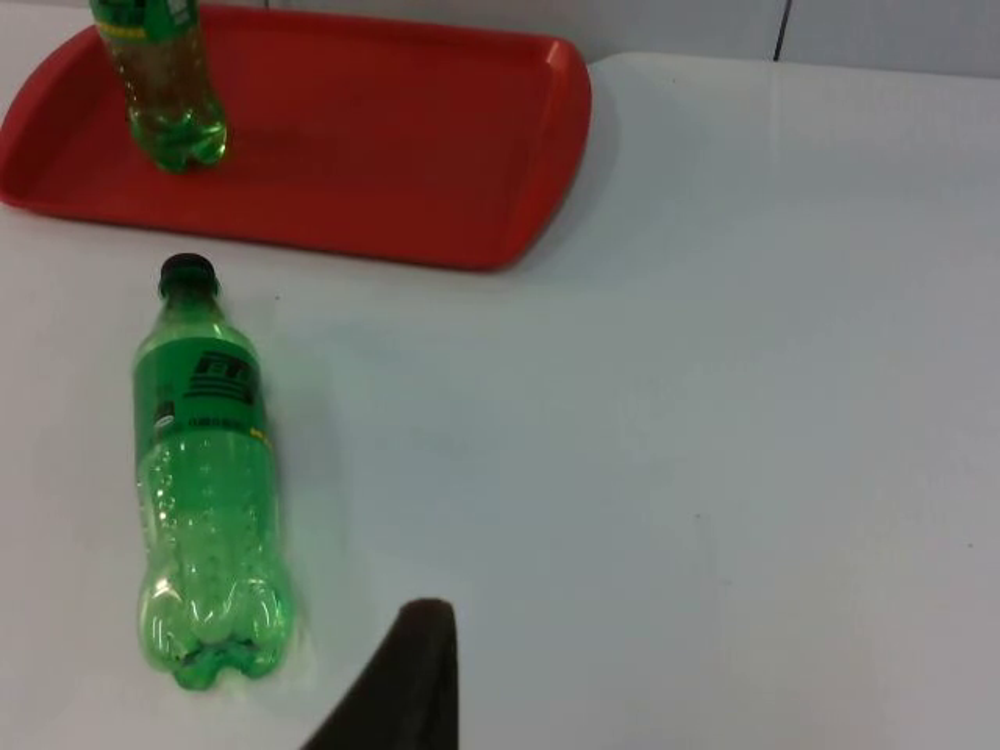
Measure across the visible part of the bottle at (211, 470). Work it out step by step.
True size ~ 5.9 cm
Opposite edges: (137, 473), (274, 469)
Size in pixels = sqrt((274 - 137)**2 + (473 - 469)**2) = 137 px
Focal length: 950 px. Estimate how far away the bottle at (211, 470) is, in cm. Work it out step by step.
Depth = focal length * true size / size in pixels = 950 * 5.9 / 137 = 40.9 cm
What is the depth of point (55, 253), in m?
0.589
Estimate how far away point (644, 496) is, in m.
0.471
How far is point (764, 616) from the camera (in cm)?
43.0
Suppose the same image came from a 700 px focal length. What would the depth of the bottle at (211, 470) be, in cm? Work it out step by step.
Depth = focal length * true size / size in pixels = 700 * 5.9 / 137 = 30.1 cm
